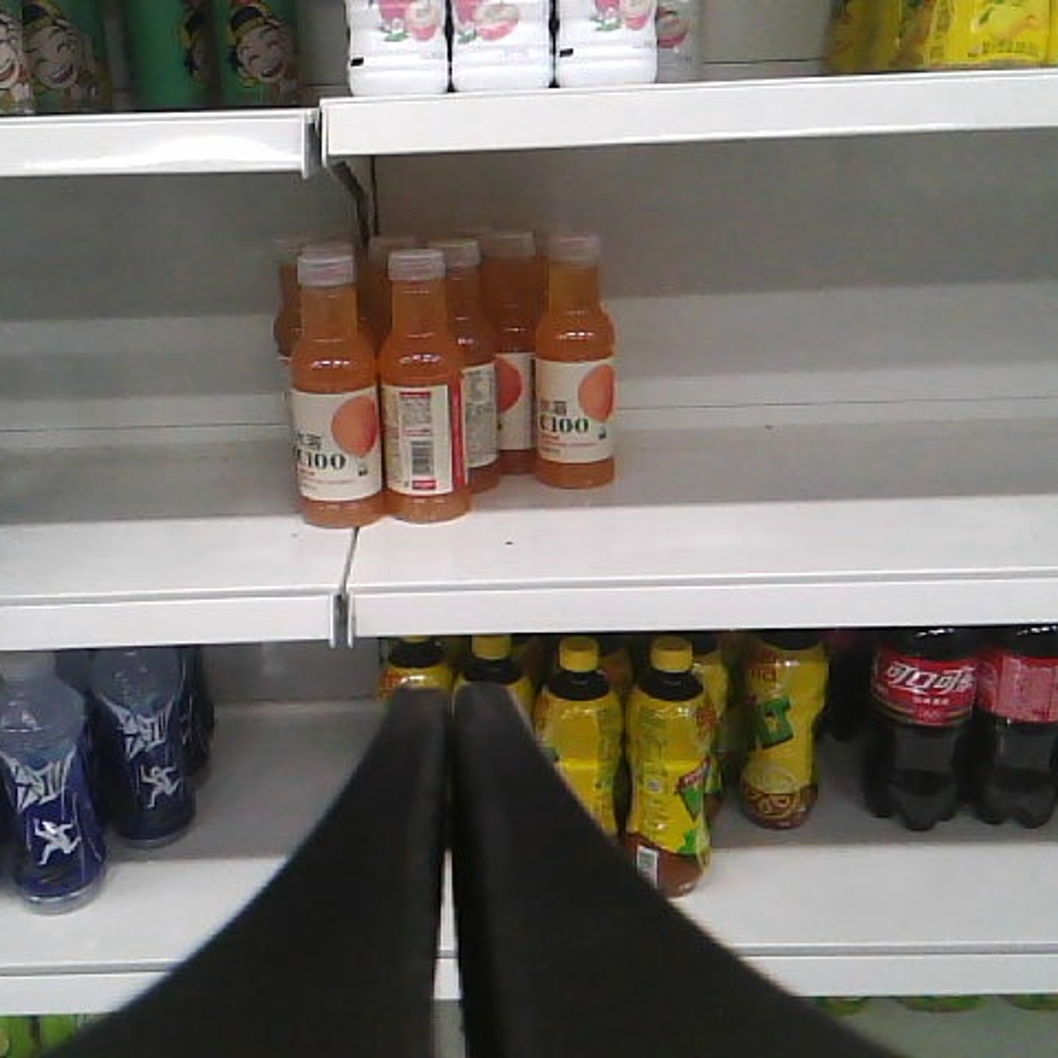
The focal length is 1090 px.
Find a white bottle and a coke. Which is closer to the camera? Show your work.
White bottle: at (391, 42), depth ≈ 66.7 cm
Coke: at (924, 666), depth ≈ 86.7 cm
Compare the depths: 66.7 < 86.7
Answer: white bottle
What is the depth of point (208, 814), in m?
0.98
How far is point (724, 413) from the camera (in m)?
1.01
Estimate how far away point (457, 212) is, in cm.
97.3
